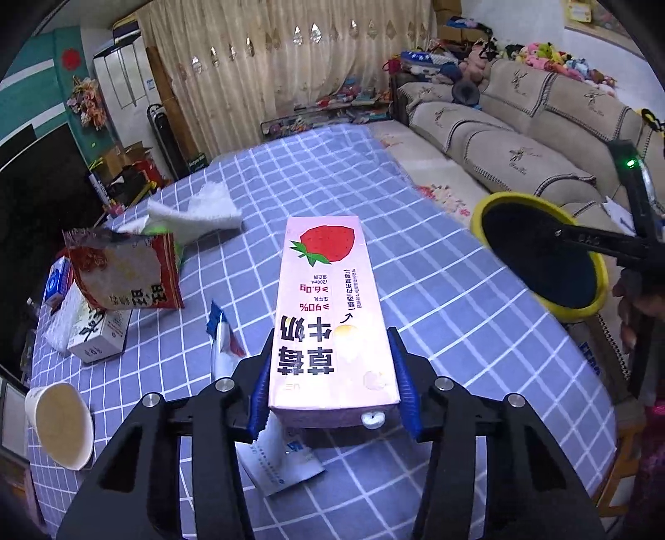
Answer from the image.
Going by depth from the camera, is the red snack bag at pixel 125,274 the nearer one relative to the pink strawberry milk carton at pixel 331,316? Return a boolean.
false
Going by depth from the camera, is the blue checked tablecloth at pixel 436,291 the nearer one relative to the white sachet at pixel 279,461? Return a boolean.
false
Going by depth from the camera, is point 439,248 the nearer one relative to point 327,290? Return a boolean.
false
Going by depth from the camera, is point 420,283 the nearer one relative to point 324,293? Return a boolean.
false
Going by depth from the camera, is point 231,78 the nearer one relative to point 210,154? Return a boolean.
true
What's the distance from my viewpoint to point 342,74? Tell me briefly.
Along the camera's viewing axis, point 342,74 is 2.015 metres out.
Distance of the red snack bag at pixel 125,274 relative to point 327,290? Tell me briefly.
The 3D distance between point 327,290 and the red snack bag at pixel 125,274 comes to 0.161 metres.
